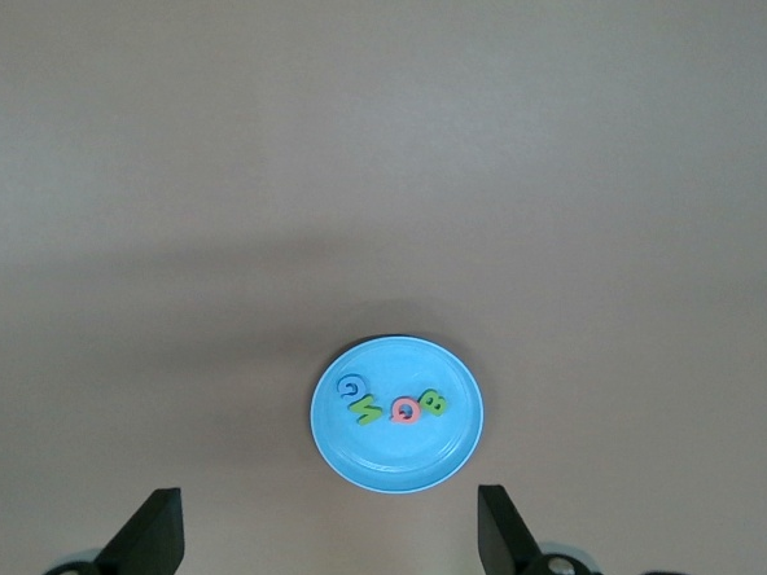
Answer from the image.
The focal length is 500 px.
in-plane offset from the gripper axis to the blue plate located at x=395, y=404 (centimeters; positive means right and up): [5, -10]
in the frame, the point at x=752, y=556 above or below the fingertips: below
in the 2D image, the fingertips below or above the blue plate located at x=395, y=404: below
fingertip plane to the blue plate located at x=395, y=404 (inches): 16
